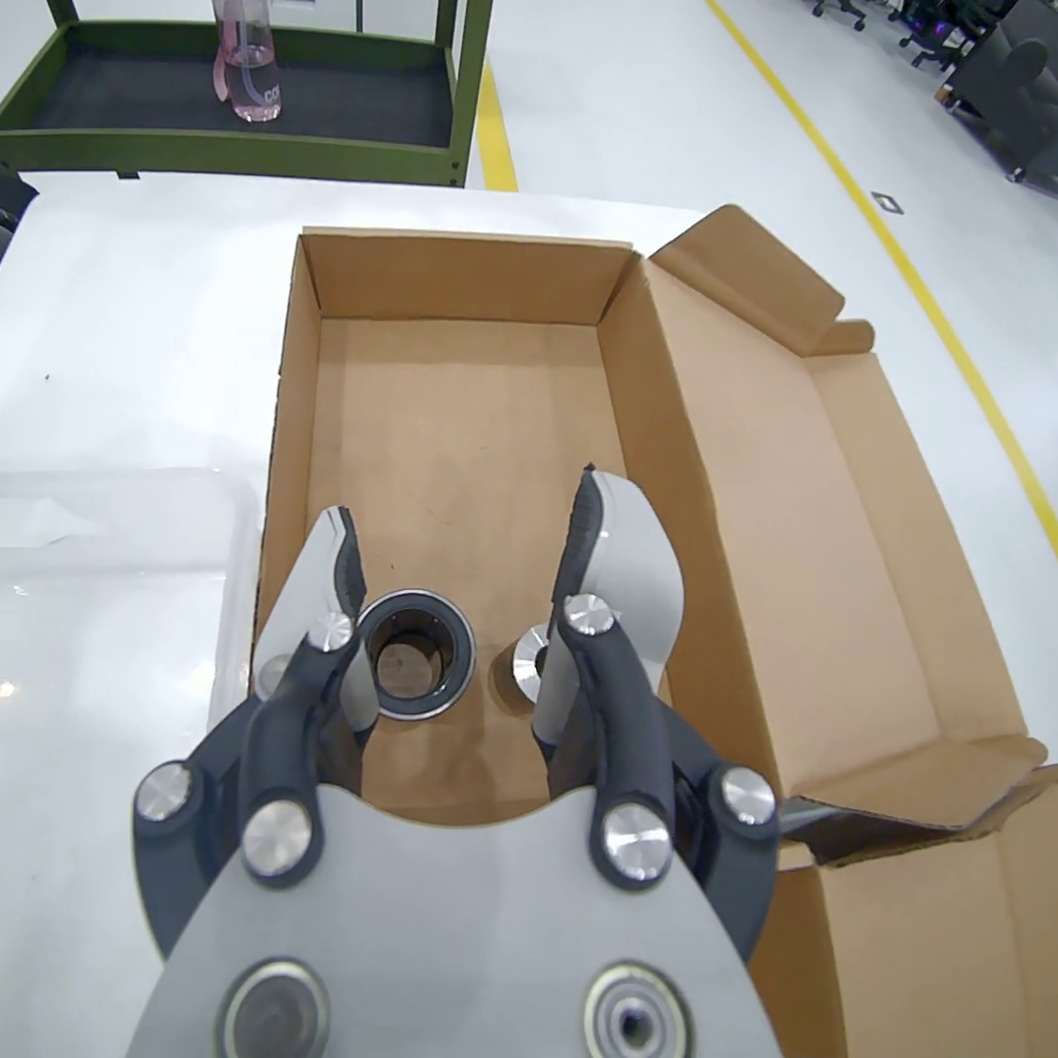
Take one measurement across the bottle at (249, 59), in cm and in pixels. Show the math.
True size ~ 7.4 cm
Edges: (225, 63), (275, 56)
Size in pixels = sqrt((275 - 225)**2 + (63 - 56)**2) = 50 px
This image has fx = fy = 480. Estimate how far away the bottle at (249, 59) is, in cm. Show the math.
Distance = focal length * true size / size in pixels = 480 * 7.4 / 50 = 71.0 cm
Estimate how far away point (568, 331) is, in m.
0.355
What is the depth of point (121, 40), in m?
0.724
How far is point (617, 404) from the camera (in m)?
0.328
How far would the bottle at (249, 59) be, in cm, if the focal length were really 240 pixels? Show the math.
Distance = focal length * true size / size in pixels = 240 * 7.4 / 50 = 35.5 cm
